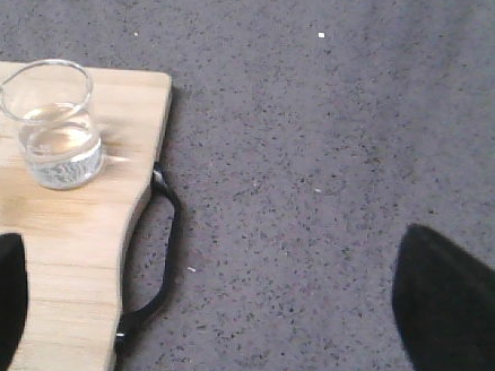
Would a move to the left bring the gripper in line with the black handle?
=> Yes
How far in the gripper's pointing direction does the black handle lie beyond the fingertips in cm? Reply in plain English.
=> 11.9 centimeters forward.
